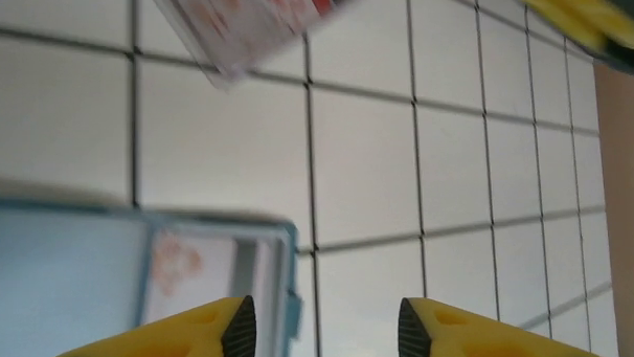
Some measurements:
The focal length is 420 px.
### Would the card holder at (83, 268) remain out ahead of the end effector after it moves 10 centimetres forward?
No

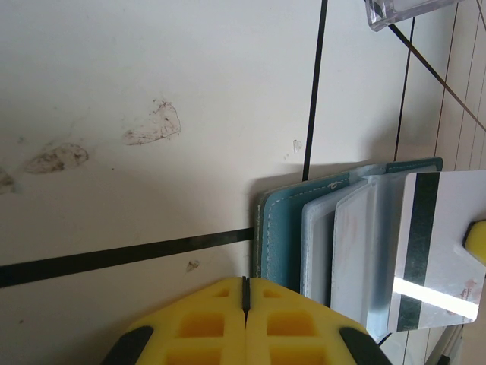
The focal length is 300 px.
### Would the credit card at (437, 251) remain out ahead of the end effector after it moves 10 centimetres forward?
No

